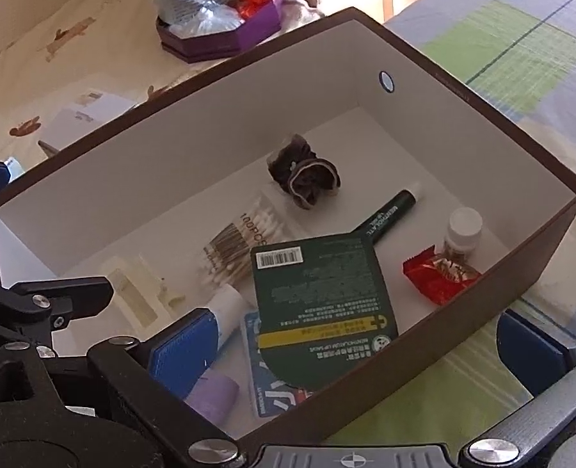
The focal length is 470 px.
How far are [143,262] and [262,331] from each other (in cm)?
11.5

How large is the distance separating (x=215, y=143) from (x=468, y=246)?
0.226 m

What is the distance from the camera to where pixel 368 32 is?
370 millimetres

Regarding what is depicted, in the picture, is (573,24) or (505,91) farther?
(573,24)

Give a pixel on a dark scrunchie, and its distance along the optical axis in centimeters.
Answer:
[304,172], 37.2 centimeters

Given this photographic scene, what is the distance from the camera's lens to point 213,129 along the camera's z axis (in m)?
0.392

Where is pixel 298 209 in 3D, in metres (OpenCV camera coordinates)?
(0.009, -0.021, 0.408)

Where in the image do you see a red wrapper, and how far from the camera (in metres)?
(441, 271), 0.328 metres

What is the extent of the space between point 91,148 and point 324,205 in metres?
0.198

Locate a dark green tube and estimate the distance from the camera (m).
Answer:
(390, 214), 0.380 m

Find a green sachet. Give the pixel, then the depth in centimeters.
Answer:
(322, 294), 32.9 centimeters

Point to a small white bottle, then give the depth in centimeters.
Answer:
(461, 233), 32.0 centimeters

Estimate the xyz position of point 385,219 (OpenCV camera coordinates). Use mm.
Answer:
(78, -11, 379)

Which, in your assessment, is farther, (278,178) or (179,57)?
(179,57)

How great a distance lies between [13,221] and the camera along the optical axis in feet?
1.127

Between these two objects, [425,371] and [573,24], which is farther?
[573,24]

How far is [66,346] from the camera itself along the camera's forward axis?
1.215 ft

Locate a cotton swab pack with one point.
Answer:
(242, 239)

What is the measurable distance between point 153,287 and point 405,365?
0.645 ft

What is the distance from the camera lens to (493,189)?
0.330 meters

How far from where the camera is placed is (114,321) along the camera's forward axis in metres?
0.376

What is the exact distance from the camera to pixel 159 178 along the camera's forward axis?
400 mm

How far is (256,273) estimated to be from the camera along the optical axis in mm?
341
